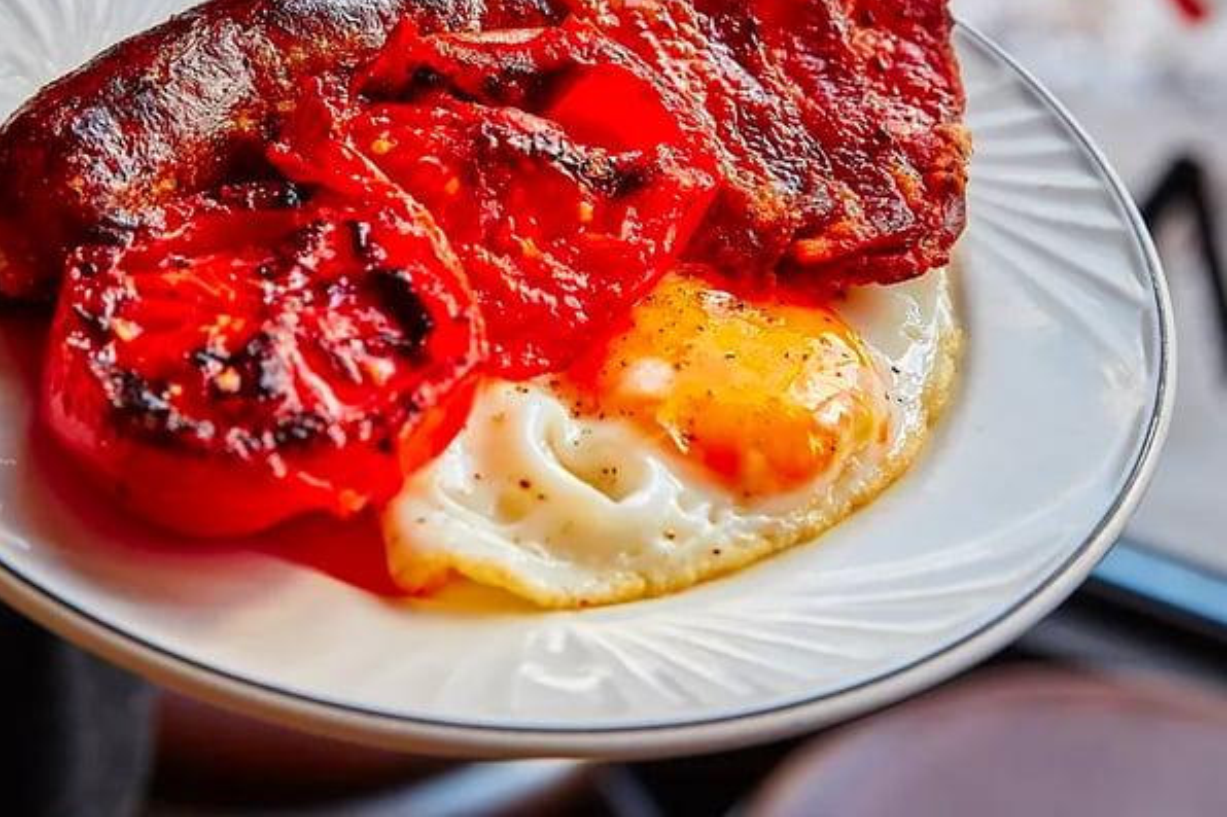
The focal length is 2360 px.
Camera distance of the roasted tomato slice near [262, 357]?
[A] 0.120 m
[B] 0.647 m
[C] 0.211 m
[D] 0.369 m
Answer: D
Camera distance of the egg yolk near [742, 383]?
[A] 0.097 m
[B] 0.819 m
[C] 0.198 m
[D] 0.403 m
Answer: D
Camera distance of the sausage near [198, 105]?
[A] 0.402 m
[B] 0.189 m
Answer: A
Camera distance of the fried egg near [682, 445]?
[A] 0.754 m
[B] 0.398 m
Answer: B
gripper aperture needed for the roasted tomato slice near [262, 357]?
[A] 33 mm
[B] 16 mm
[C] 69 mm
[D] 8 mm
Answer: C
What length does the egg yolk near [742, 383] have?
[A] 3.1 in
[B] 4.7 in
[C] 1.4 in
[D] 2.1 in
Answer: D
